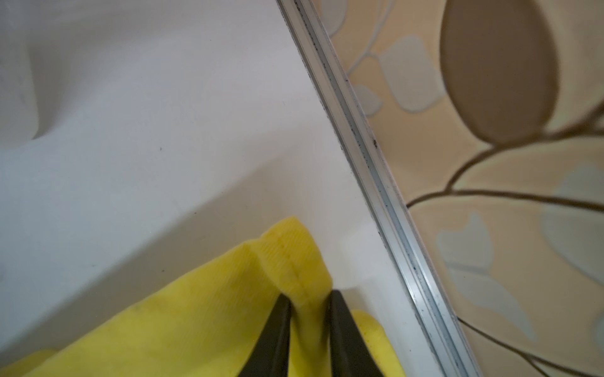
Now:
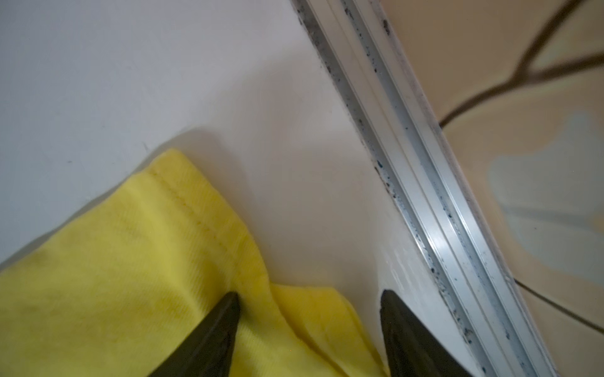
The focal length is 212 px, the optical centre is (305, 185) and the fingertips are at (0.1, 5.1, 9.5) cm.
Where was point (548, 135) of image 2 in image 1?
[463, 222]
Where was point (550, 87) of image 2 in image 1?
[462, 199]
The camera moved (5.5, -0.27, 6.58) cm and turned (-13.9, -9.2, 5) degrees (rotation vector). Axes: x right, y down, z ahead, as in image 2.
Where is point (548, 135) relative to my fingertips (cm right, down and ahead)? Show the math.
Same point in image 1: (463, 222)
Lens distortion: small
Corrected for the turn = (463, 222) rotated by (13.9, 9.2, -5) degrees = (523, 154)
Parallax in x = 523 - 548 = -25 px
Pixels from centre = 523 - 305 = 218 px
Depth = (focal length × move right - pixels from centre × move ahead) / parallax = (212 × 5.5 - 218 × 6.58) / (-25) = (1166 - 1434.44) / (-25) = -268.44 / (-25) = 10.7 cm
Right of the camera ≈ 12.3 cm
Down from the camera ≈ -2.4 cm
Offset = (right, down, depth) - fingertips = (12.3, -2.4, 10.7) - (0.1, 5.1, 9.5) = (12.2, -7.5, 1.2) cm
If I closed now, would that point be between the fingertips? no
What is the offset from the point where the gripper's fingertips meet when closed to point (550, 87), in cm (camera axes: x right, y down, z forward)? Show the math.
Same point in image 1: (462, 199)
Lens distortion: small, but non-square pixels can throw off triangulation
Estimated depth ≈ 9.1 cm
Right of the camera ≈ 10.6 cm
Down from the camera ≈ -4.0 cm
Offset = (right, down, depth) - fingertips = (10.6, -4.0, 9.1) - (0.1, 5.1, 9.5) = (10.5, -9.1, -0.4) cm
If I closed now, would that point be between the fingertips? no
